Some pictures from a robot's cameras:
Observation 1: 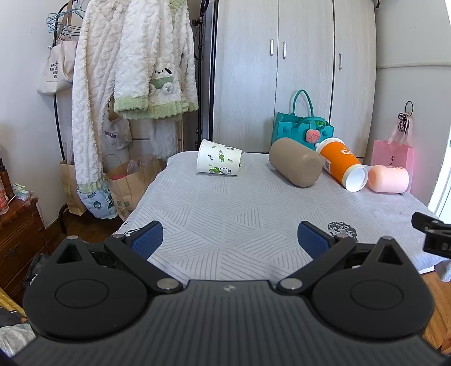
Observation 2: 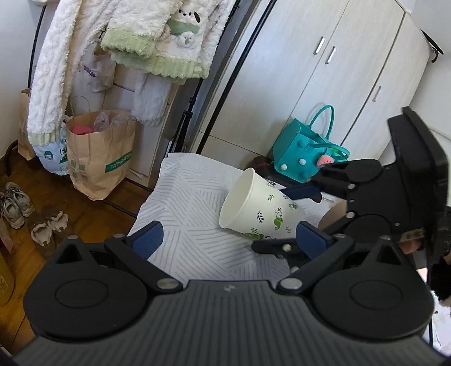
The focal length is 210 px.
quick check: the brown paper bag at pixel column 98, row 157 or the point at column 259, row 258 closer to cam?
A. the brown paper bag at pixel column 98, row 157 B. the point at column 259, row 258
B.

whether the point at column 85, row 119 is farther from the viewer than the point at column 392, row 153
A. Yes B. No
B.

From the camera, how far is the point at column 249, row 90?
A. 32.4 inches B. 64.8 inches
A.

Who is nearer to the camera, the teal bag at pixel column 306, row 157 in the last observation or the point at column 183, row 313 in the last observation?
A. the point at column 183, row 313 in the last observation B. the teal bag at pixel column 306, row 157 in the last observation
A.

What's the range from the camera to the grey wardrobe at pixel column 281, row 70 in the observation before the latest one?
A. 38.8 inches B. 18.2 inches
A.

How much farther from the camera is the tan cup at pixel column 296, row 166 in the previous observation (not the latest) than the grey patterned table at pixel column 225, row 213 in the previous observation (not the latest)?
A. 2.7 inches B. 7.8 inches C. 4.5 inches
A.

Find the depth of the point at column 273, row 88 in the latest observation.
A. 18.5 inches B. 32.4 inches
B.

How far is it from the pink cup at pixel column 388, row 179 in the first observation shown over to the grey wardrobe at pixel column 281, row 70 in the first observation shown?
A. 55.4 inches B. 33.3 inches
B.

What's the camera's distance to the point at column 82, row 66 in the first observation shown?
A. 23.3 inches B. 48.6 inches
A.

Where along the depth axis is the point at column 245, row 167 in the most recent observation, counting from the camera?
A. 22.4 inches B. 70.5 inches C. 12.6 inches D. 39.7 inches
D.

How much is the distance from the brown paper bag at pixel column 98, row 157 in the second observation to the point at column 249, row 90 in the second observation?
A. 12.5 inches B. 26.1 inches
B.

